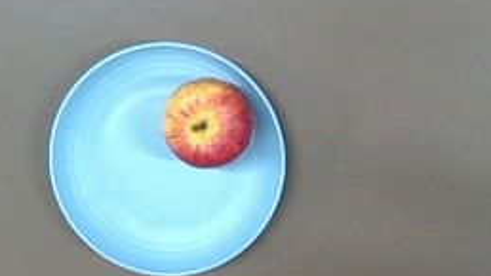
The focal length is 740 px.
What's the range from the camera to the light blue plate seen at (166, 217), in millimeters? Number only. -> 650
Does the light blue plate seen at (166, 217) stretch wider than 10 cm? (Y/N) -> Y
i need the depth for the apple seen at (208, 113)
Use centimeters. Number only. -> 58
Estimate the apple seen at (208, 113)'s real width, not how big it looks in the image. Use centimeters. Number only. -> 7
